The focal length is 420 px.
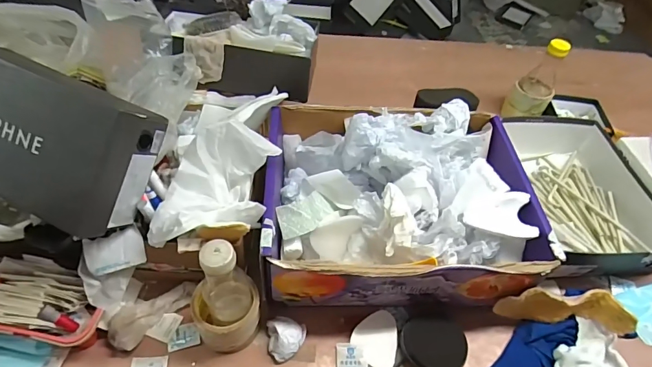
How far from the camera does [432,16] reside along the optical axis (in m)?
2.272

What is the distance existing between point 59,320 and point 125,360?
0.334 ft

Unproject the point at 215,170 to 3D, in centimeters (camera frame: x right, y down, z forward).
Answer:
(-15.9, -1.9, 60.2)

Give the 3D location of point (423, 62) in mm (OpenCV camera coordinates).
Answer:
(242, -300, 1041)

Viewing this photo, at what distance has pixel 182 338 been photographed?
1.955ft

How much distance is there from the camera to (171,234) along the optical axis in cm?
53.1

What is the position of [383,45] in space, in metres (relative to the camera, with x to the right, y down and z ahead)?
(0.153, -0.366, 1.106)

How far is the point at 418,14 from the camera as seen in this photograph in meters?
2.293

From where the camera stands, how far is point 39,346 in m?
0.546

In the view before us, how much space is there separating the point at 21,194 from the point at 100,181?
0.109 meters

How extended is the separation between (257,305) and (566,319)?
459mm

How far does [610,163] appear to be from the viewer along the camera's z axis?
79.4 centimetres

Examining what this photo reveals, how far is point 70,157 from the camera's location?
0.481 m

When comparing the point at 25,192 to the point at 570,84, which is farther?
the point at 570,84

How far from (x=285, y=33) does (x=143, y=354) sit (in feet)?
1.902

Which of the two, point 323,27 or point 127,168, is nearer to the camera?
point 127,168

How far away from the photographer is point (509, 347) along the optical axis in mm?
621

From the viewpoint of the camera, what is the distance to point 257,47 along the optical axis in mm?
751

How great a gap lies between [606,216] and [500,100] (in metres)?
0.338

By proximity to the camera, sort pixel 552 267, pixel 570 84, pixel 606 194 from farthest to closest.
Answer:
pixel 570 84 > pixel 606 194 > pixel 552 267

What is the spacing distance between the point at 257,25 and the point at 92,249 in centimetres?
48.8

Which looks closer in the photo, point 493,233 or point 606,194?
point 493,233

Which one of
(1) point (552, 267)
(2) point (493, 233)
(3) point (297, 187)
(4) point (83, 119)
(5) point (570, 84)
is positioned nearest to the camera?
(4) point (83, 119)
